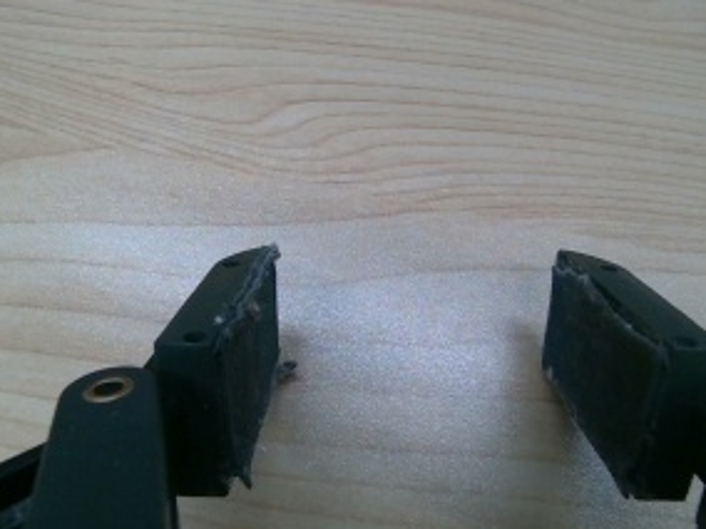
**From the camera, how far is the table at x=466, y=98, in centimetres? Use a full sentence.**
The depth of the table at x=466, y=98 is 14.3 cm.

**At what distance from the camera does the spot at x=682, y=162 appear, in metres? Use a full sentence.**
From the lens, the spot at x=682, y=162 is about 0.131 m away.

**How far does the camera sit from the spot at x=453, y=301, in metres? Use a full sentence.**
Seen from the camera, the spot at x=453, y=301 lies at a depth of 0.113 m.

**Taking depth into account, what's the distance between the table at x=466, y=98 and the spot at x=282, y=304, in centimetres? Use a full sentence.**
The estimated distance from the spot at x=282, y=304 to the table at x=466, y=98 is 7.4 cm.

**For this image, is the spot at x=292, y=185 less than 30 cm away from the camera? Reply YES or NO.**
YES

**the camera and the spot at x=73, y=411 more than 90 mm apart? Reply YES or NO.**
NO

